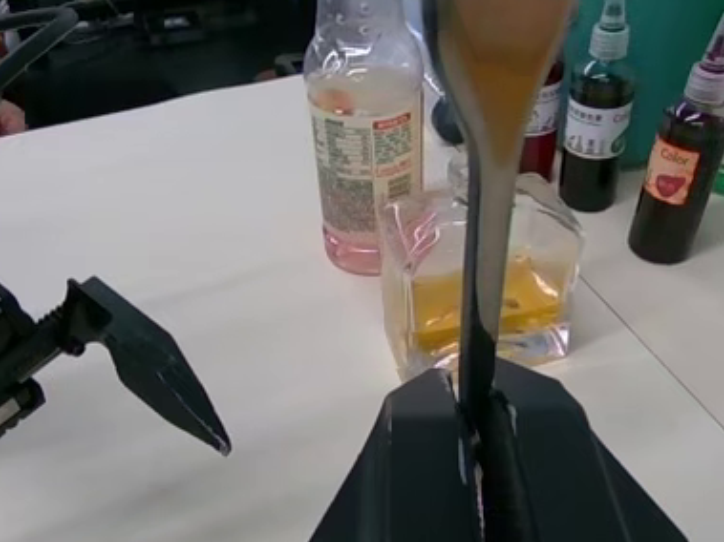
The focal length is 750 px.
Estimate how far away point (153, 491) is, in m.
0.346
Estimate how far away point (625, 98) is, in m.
0.450
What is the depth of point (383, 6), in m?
0.373
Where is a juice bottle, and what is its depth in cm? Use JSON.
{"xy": [363, 117], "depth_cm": 39.3}
